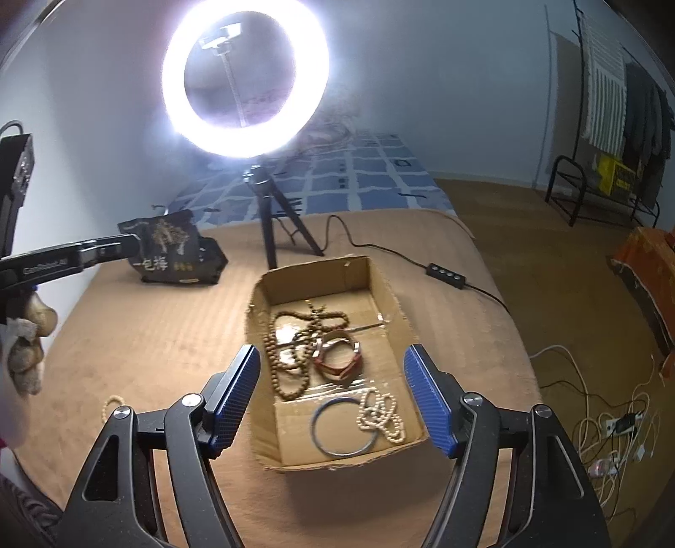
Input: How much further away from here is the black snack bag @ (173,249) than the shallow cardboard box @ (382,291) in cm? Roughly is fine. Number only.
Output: 8
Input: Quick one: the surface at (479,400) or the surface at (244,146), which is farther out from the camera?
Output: surface at (244,146)
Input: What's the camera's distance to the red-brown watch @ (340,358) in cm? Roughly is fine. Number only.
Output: 31
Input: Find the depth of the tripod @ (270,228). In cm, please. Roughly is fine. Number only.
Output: 39
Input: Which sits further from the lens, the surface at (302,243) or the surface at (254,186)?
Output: surface at (302,243)
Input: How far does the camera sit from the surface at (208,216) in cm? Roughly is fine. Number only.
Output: 67
